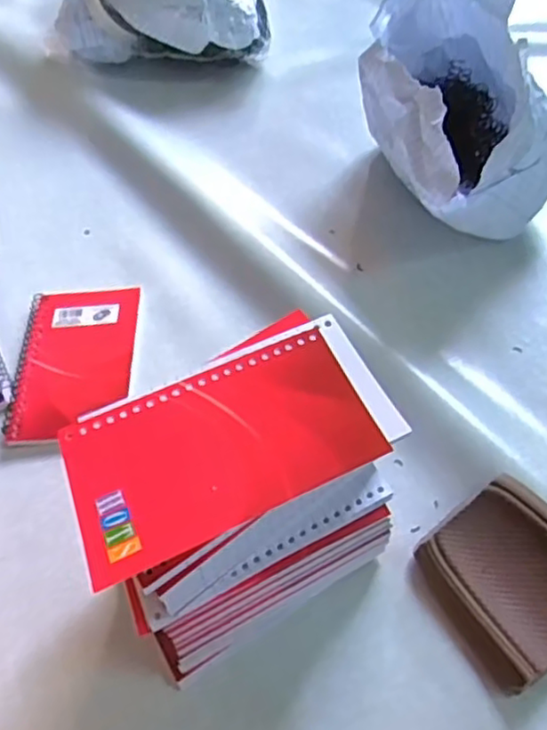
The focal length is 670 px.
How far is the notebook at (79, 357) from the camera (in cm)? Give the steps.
Edges: (55, 292), (55, 440)
True size ≈ 10.9 cm
Size in the image = 440 - 292 = 148 px
Distance = focal length × true size / size in the image = 670 × 10.9 / 148 = 49.3 cm
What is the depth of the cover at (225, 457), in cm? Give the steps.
Edges: (75, 517), (353, 387)
True size ≈ 13.4 cm
Size in the image = √((353 - 75)² + (517 - 387)²) = 307 px
Distance = focal length × true size / size in the image = 670 × 13.4 / 307 = 29.2 cm
